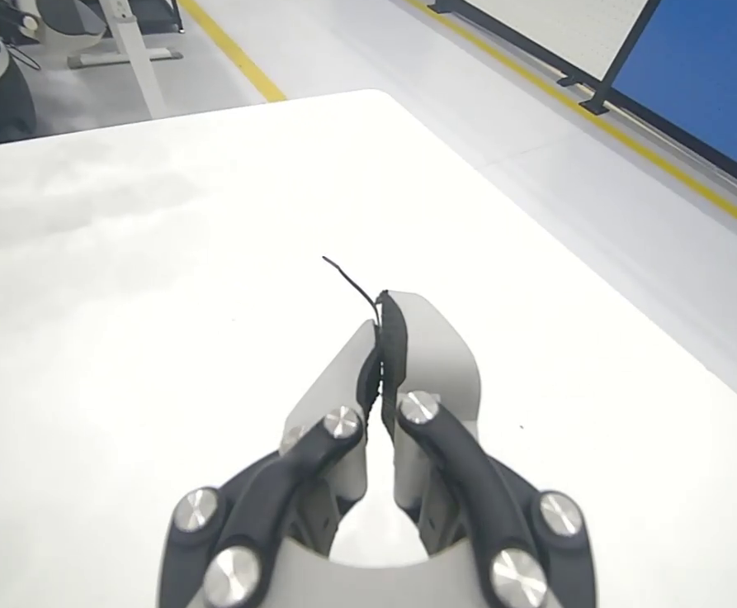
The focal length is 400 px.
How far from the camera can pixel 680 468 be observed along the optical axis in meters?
0.30

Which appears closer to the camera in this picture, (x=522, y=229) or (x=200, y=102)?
(x=522, y=229)

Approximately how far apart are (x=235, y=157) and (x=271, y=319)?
0.818 ft

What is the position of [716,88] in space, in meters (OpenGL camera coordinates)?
(1.561, 0.954, -1.621)

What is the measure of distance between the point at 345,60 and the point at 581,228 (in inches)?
58.93

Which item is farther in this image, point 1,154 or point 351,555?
point 1,154

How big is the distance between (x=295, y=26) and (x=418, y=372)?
8.728 feet

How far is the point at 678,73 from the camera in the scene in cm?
171.5

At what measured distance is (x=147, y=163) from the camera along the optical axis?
0.46 metres

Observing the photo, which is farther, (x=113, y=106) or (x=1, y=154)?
(x=113, y=106)

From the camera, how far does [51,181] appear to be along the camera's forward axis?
0.42 metres

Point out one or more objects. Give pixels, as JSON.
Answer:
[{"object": "zip tie", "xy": [351, 282]}]

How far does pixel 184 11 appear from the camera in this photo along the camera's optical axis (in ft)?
7.16

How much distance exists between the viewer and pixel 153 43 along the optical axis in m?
1.95

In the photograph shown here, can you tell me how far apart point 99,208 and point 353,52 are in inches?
84.18

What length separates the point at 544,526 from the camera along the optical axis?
6.3 cm

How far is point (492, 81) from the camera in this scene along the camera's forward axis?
82.09 inches

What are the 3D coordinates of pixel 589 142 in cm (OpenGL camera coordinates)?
(111.8, 80.0, -183.7)
